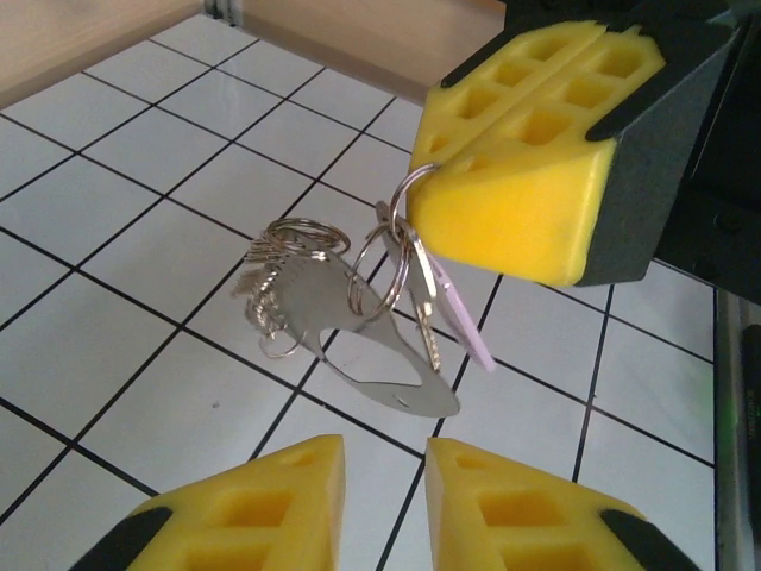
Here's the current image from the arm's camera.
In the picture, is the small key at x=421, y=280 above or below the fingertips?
Above.
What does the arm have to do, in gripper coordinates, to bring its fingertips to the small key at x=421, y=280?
Right: 0.8 cm, up: 2.8 cm, forward: 2.5 cm.
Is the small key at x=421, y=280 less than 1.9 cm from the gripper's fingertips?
No.
